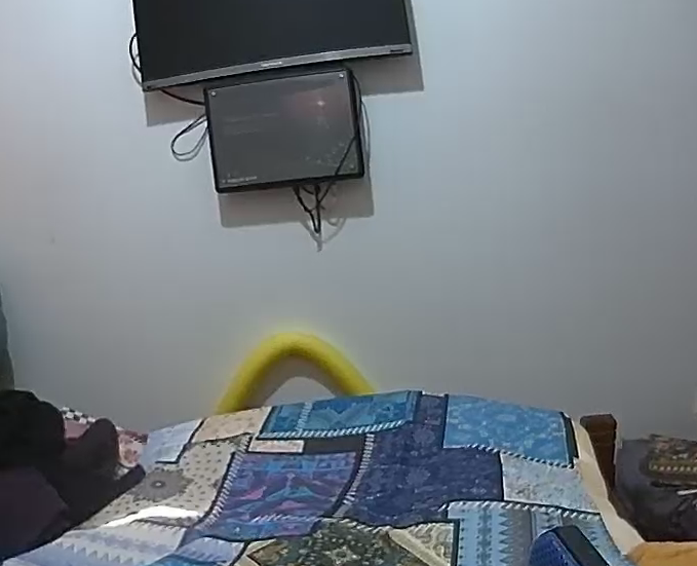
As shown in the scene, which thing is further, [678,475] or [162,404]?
[162,404]

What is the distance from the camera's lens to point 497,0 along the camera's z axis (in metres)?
1.587

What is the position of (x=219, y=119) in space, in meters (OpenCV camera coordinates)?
(-0.328, -0.433, 1.605)

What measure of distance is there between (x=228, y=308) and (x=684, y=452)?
1312 mm

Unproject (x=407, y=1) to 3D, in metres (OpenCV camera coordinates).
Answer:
(0.174, -0.755, 1.586)

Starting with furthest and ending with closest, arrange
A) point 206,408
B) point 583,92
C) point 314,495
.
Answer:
point 206,408, point 583,92, point 314,495

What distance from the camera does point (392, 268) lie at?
1.713 metres

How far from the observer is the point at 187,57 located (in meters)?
1.585

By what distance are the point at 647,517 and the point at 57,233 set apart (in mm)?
1822

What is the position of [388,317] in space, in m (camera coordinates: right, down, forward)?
(0.109, 0.094, 1.734)

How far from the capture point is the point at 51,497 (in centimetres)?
81.4

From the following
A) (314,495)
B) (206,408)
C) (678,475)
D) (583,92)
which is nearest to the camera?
(314,495)

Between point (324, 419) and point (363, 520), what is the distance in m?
0.308

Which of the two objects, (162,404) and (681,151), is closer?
(681,151)

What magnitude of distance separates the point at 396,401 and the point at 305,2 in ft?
3.555

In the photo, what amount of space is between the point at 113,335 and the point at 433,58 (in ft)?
3.966

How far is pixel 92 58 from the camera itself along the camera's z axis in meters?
1.672

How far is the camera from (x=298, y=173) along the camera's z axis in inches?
63.55

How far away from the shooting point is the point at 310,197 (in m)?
1.698

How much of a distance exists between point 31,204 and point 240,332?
75.6 centimetres

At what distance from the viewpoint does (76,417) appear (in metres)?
1.126

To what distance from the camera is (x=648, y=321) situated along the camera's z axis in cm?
169.3

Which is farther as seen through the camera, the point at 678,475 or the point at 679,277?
the point at 679,277
